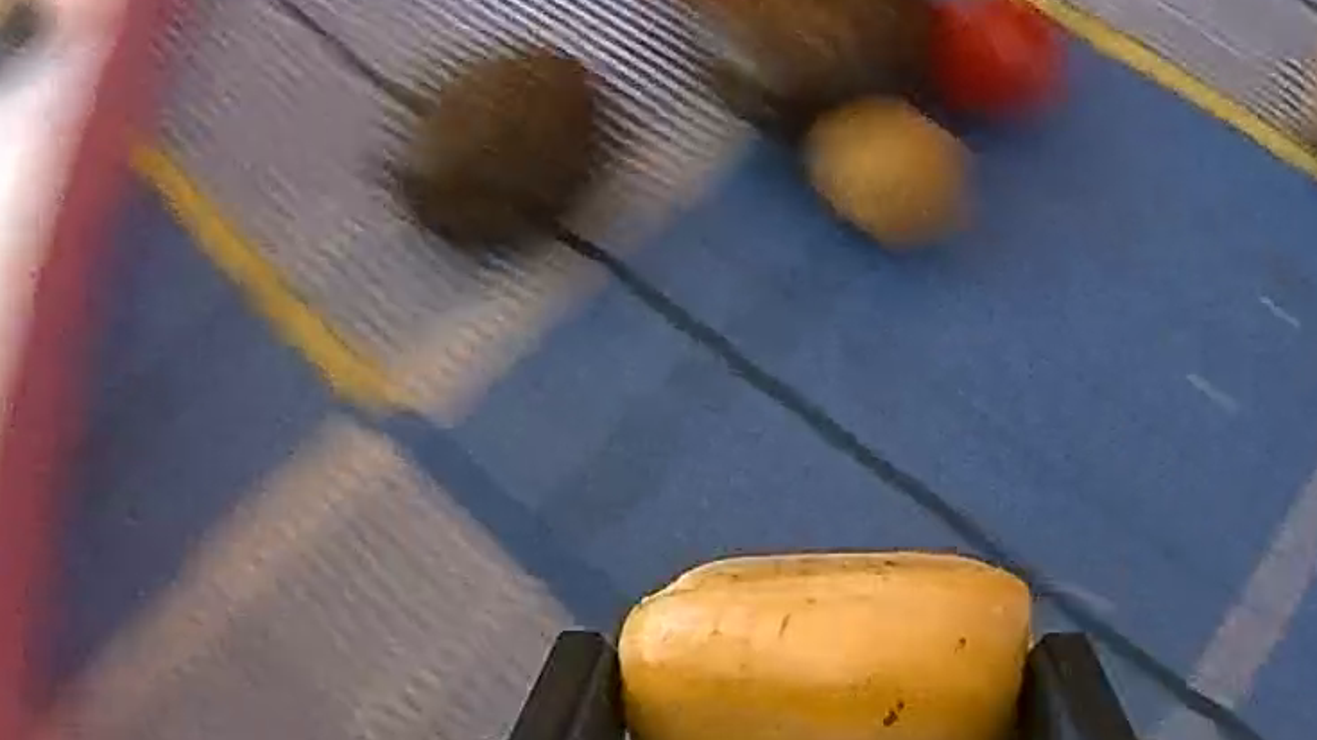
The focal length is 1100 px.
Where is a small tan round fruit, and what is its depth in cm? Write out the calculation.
Location: (887, 169)
Edge pixels: (817, 123), (963, 220)
Size in pixels = √((963 - 817)² + (220 - 123)²) = 175 px
Real size ≈ 3.1 cm
Distance = focal length · real size / size in pixels = 1100 · 3.1 / 175 = 19.5 cm
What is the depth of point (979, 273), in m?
0.20
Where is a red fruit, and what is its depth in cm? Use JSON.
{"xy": [997, 54], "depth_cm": 20.1}
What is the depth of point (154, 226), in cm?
20.4
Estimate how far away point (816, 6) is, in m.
0.19
